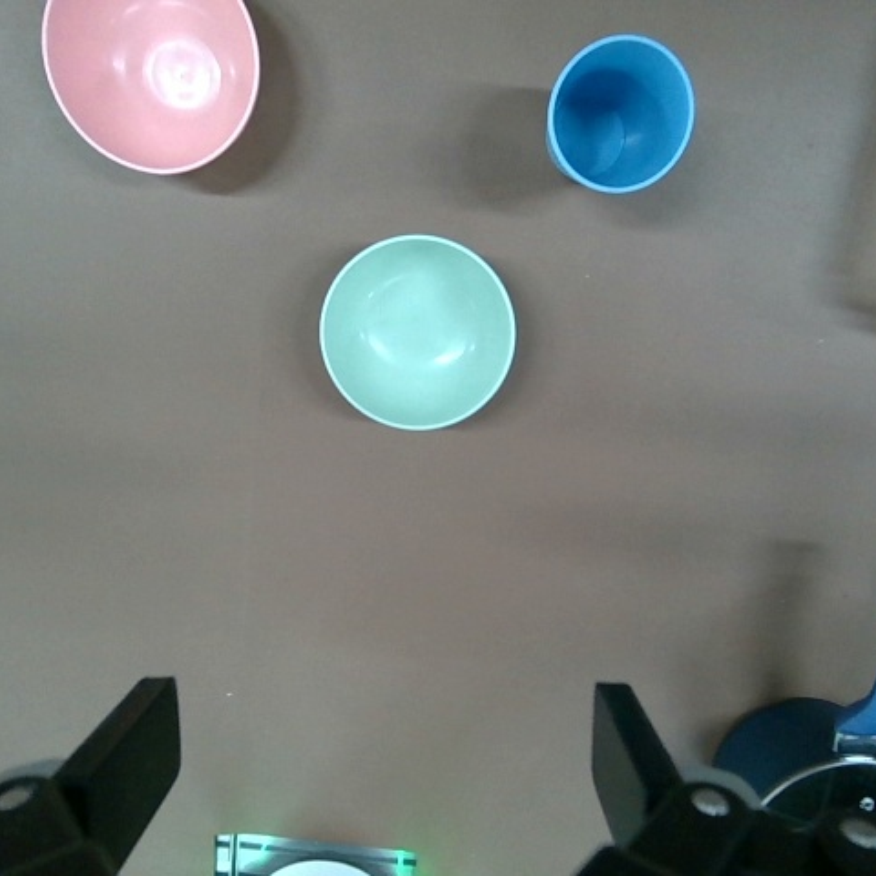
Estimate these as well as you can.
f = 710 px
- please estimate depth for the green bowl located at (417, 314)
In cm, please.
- 53.5 cm
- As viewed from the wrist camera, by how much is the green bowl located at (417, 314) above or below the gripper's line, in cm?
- up 11.1 cm
